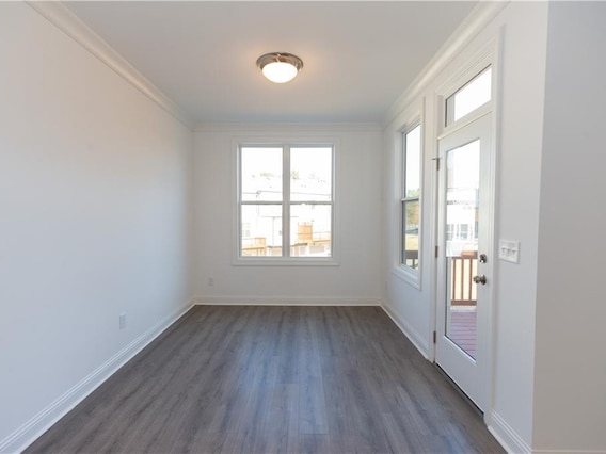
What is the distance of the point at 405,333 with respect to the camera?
3.44 metres

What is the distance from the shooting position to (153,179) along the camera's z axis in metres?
3.28

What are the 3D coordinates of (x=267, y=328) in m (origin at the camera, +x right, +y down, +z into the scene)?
(-0.43, 1.22, 3.59)

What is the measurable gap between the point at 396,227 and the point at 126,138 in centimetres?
319

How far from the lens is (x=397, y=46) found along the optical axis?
2.40 meters

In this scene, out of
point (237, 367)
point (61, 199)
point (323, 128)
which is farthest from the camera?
point (323, 128)

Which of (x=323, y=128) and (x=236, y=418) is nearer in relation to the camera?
(x=236, y=418)

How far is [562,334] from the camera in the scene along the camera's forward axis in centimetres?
158

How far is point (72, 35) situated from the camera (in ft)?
6.80

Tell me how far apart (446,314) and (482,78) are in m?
1.87

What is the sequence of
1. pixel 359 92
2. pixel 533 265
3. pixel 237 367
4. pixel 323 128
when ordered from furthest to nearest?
pixel 323 128 → pixel 359 92 → pixel 237 367 → pixel 533 265

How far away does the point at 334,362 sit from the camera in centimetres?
278

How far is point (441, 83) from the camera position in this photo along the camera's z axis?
8.70 ft

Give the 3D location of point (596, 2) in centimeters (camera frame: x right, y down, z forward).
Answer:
(147, -112, 152)

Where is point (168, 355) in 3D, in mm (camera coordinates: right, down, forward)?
(-1313, 1251, 2910)

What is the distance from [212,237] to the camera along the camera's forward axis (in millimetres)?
4548

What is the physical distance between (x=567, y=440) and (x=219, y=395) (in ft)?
7.01

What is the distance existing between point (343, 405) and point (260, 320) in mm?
1917

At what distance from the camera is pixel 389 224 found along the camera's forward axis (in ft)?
13.5

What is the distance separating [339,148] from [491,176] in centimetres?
275

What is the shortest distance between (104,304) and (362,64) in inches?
119

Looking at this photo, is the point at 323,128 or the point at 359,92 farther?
the point at 323,128

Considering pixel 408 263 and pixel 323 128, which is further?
pixel 323 128
